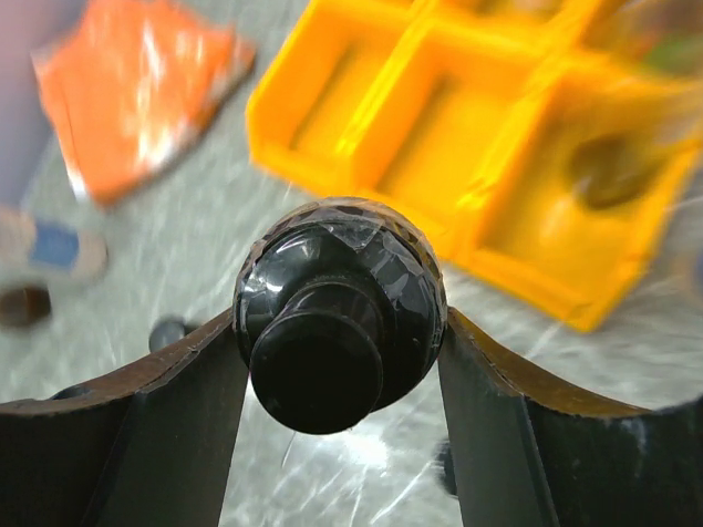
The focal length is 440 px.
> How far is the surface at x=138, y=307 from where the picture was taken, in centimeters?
51.3 centimeters.
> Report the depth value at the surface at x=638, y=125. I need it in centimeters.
33.2 centimeters.
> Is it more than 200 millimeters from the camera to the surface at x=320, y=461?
Yes.
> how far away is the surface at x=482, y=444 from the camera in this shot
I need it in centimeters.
9.0 centimeters.
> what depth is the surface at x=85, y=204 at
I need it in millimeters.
577 millimeters.
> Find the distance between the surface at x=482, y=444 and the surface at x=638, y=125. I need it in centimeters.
34.4 centimeters.
